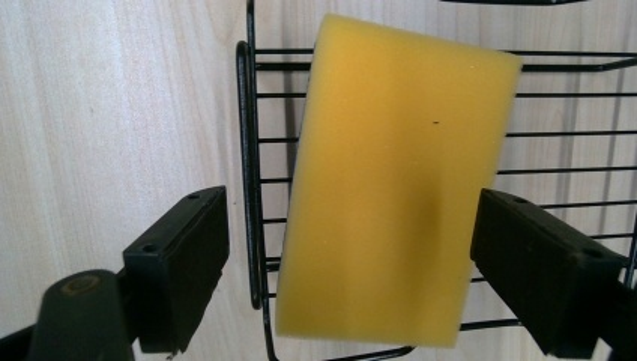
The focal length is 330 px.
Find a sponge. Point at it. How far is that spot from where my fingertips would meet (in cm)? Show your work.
Where the fingertips would meet: pixel (343, 199), depth ≈ 11.2 cm
Sponge: pixel (395, 179), depth ≈ 11.0 cm
Forward = object depth - fingertip depth = 11.0 - 11.2 = -0.2 cm
Right of the fingertips ≈ 1.7 cm
Down from the fingertips ≈ -0.7 cm
Straight-line distance = √(forward² + right² + down²) = √((-0.2)² + 1.7² + (-0.7)²) = 1.8 cm
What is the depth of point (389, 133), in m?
0.11
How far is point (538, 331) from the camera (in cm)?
6.6
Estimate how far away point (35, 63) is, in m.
0.15
